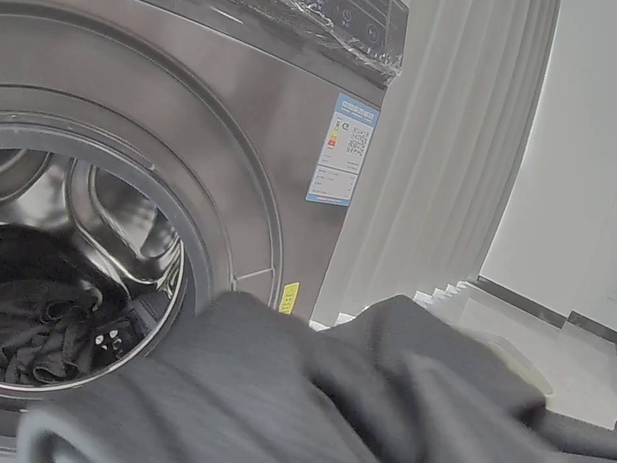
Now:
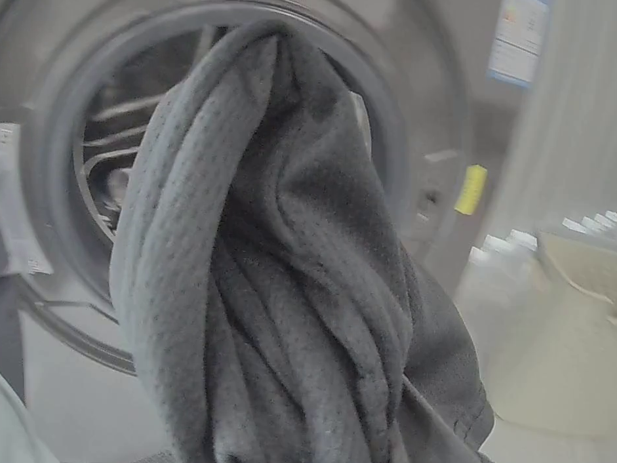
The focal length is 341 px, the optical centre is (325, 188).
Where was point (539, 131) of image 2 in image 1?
[384, 217]
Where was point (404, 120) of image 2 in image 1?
[214, 244]
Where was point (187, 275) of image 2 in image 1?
moved
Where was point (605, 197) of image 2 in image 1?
[451, 270]
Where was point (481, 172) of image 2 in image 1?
[294, 286]
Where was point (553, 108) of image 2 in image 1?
[398, 196]
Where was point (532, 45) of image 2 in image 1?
[355, 168]
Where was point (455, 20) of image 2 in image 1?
[272, 149]
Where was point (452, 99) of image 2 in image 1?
[266, 223]
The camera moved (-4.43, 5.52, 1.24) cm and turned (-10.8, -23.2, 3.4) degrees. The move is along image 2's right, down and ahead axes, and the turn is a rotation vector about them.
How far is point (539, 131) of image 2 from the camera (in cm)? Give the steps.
In image 1: (384, 217)
Lens distortion: too large to triangulate
Depth ≈ 105.1 cm
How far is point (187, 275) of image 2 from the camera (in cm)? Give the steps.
In image 1: it moved, so can't triangulate
Depth ≈ 5.5 cm
